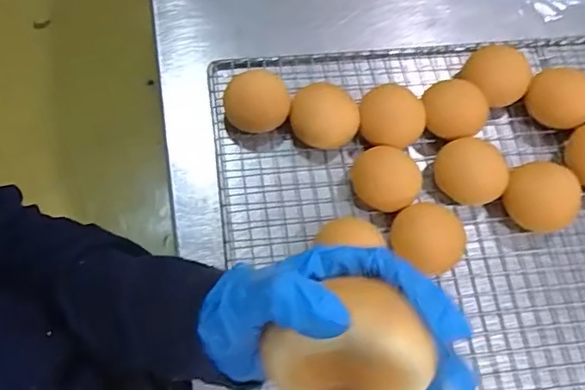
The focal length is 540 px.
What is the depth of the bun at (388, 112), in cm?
63.0
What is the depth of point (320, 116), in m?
0.605
